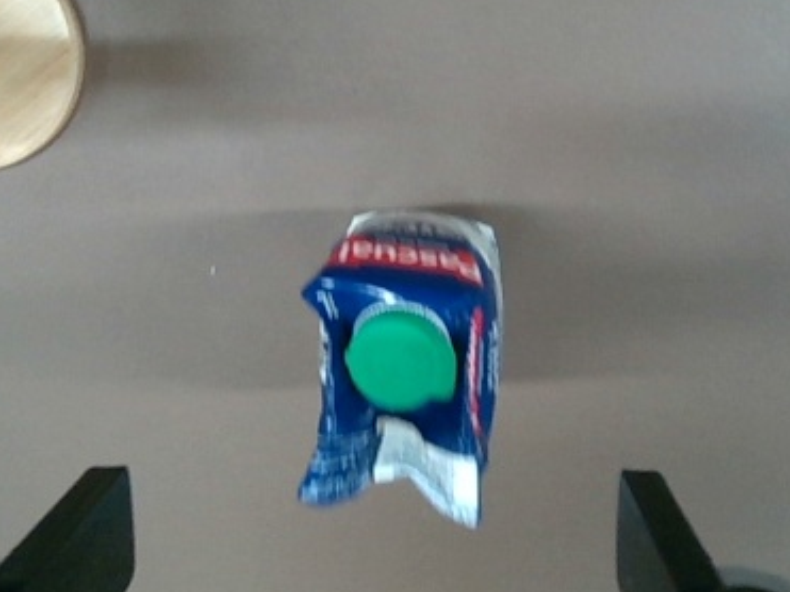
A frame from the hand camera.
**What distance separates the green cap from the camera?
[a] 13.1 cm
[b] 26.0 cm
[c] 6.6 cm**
b

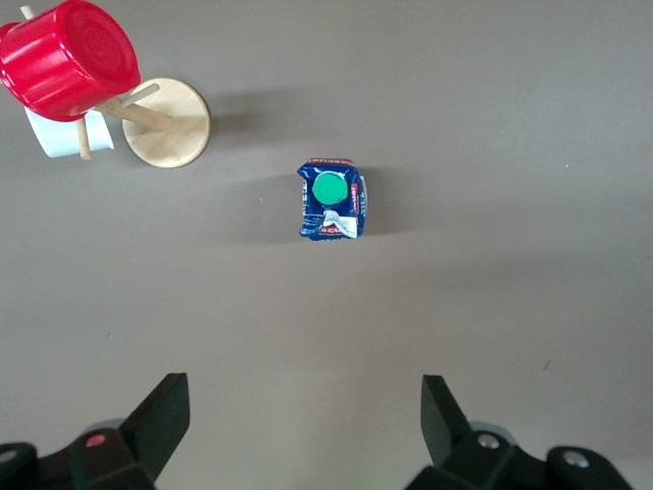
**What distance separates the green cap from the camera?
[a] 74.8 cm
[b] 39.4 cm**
b

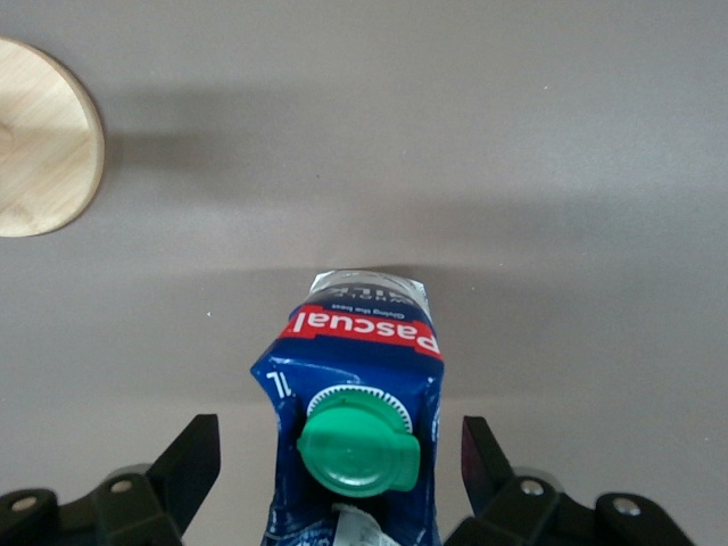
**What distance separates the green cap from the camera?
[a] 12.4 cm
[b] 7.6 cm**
a

